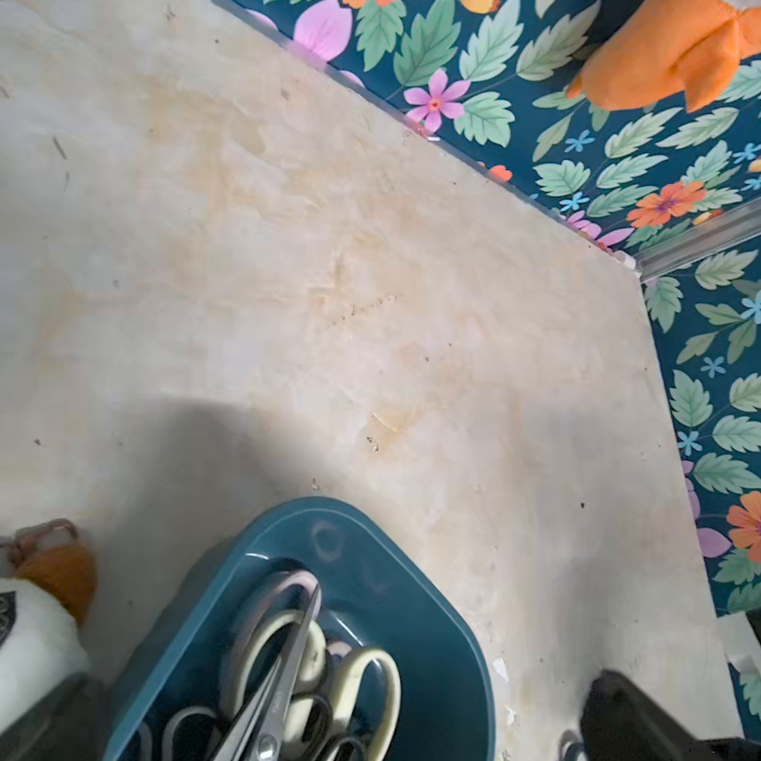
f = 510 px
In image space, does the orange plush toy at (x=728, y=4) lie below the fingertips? No.
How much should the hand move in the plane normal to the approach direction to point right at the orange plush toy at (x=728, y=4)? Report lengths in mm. It's 229 millimetres right and 156 millimetres up.
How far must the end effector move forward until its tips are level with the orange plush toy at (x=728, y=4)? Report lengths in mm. Around 319 millimetres to go.
